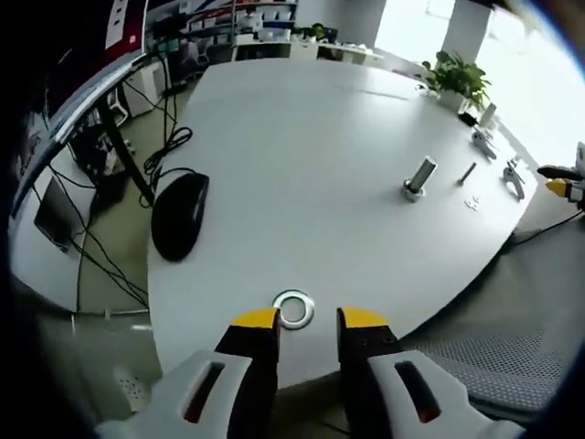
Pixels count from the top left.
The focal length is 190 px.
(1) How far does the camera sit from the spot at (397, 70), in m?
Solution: Approx. 2.212 m.
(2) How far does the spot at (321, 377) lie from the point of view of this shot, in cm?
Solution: Approx. 12.4 cm.
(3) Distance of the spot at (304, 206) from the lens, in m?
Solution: Approx. 0.215 m.
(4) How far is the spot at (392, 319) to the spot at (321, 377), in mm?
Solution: Approx. 85 mm.
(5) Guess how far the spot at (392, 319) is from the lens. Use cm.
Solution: Approx. 15.5 cm.
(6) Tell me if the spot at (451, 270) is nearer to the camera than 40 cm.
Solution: Yes.
